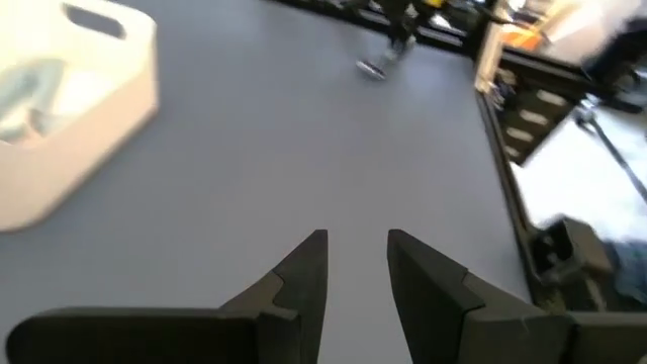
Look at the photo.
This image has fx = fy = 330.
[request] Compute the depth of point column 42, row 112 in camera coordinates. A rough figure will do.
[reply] roughly 28 cm
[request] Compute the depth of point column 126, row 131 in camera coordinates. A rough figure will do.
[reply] roughly 28 cm
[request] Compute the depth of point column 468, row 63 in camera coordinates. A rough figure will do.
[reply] roughly 56 cm
